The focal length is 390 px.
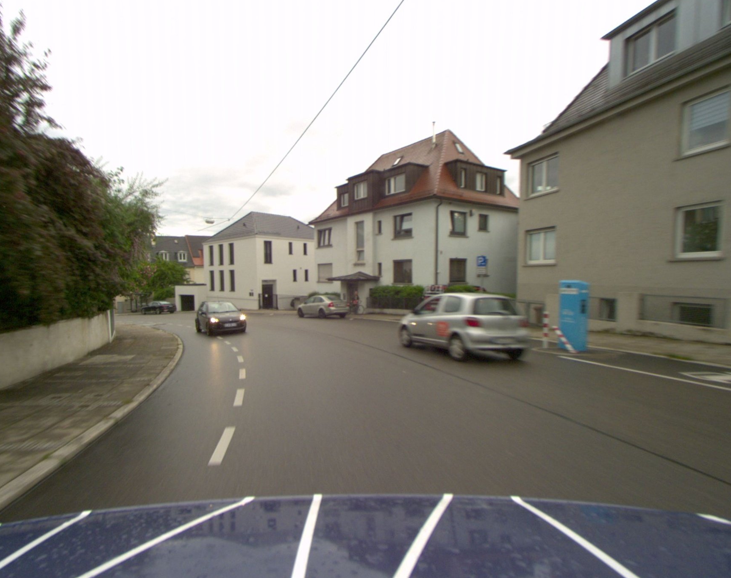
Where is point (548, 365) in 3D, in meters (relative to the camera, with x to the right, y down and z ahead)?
(3.51, 1.51, 8.05)

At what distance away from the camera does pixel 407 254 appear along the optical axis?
85.4 feet

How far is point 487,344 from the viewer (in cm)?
750

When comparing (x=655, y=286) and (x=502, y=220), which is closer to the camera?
(x=655, y=286)

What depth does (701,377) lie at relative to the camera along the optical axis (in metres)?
8.13

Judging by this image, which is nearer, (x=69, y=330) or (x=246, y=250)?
(x=69, y=330)

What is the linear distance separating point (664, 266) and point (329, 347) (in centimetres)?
1061

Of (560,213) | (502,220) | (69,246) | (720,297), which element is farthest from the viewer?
(502,220)

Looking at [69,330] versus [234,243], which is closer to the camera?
[69,330]

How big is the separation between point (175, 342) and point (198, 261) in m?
49.0

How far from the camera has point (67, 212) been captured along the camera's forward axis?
6067 mm

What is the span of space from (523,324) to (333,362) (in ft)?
13.8

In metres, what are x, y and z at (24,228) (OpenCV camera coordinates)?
(-4.31, -0.77, 4.38)

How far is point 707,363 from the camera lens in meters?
9.17

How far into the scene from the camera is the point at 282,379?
758cm

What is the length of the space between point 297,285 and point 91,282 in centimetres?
3582

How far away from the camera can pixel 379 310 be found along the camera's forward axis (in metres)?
26.6

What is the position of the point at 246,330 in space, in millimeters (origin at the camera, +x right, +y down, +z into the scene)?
(-5401, 1863, 16605)

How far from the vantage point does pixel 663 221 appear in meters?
13.2

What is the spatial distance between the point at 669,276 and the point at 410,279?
14.4 metres

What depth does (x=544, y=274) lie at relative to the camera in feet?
58.4

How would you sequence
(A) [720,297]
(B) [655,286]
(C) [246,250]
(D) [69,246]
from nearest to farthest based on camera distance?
(D) [69,246] < (A) [720,297] < (B) [655,286] < (C) [246,250]

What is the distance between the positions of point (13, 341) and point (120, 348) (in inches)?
253
